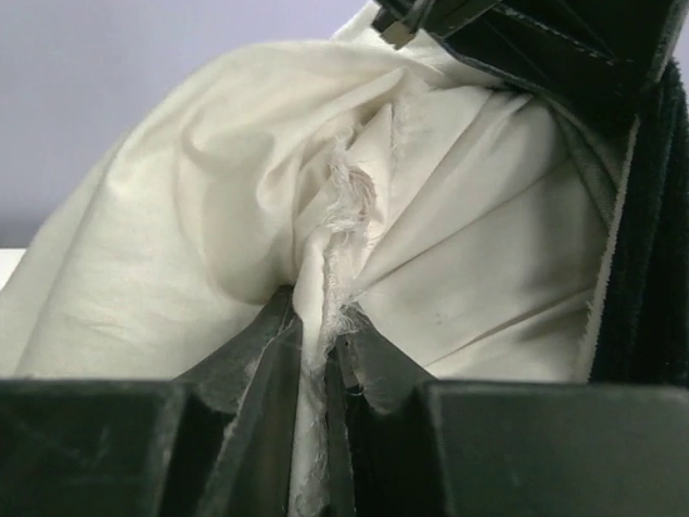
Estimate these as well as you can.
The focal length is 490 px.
Give the depth of the pillow @ (330,257) relative to the camera. Answer in centimeters. No need to be exact. -> Approximately 14cm.
Tell me how far into the scene the spot at pixel (151,492) sits, measured from the camera. Answer in centimeters. No need to be exact. -> Approximately 3cm.
How far does the spot at pixel (581,471) lie from the point of view of this shot in centimeters? No need to be exact. -> Approximately 3cm.
Report the depth value at the spot at pixel (498,122). Answer in centimeters. No need to be exact. -> Approximately 18cm.
Which is farther away in this picture, the spot at pixel (384,103) or the spot at pixel (187,298)? -> The spot at pixel (384,103).
Is the spot at pixel (585,289) nearer the camera than the spot at pixel (353,372), or is it the reverse? -> The spot at pixel (353,372).
